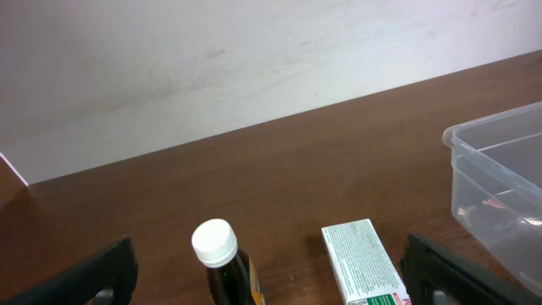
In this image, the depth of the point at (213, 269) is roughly 7.0 inches.
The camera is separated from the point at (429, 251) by 3.1 inches.
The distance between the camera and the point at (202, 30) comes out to 21.4 inches.
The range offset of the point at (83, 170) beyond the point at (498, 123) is 15.9 inches.
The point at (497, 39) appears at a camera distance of 23.9 inches.
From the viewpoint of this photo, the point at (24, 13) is 19.8 inches away.
